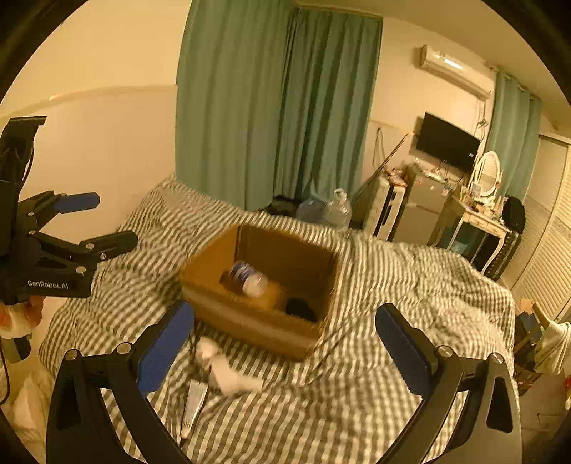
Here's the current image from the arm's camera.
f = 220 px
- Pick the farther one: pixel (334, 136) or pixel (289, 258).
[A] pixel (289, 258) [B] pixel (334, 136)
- [B] pixel (334, 136)
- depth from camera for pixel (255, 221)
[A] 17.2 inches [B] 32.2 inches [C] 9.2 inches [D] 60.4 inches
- [B] 32.2 inches
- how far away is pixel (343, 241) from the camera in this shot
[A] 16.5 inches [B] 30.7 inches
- [B] 30.7 inches
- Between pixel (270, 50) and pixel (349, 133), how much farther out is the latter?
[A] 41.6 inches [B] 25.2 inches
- [B] 25.2 inches
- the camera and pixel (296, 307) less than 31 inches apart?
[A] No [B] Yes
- [B] Yes
